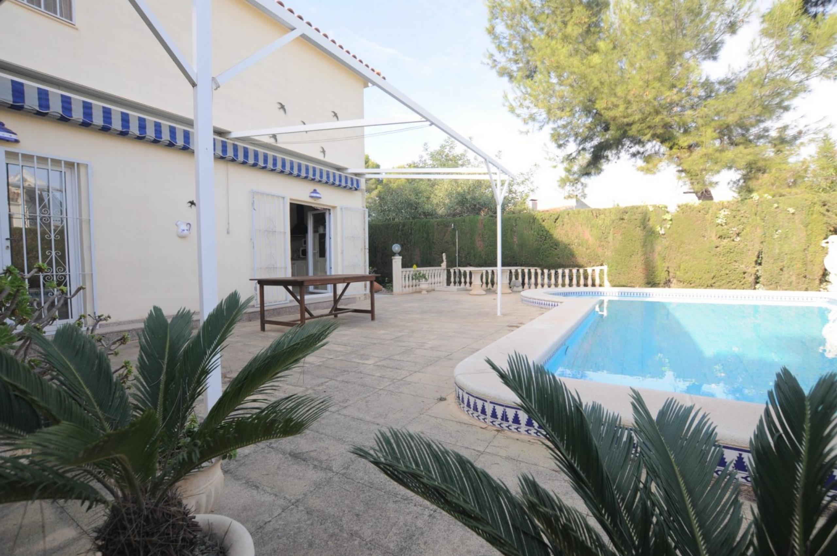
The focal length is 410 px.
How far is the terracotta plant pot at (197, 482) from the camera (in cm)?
164.3
